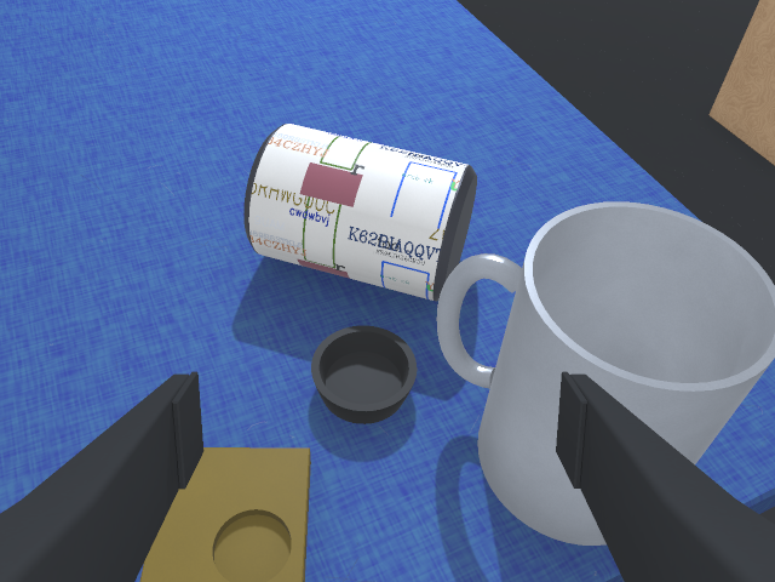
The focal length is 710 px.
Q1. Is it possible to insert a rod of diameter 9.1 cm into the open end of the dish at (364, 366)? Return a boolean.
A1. false

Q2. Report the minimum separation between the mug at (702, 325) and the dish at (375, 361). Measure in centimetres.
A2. 1.8

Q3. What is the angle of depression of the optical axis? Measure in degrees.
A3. 47

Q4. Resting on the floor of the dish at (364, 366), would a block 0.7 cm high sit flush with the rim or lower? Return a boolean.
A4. true

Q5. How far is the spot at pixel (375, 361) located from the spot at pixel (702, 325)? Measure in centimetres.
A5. 15.3

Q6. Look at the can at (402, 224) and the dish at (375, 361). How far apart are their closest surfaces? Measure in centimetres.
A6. 2.5

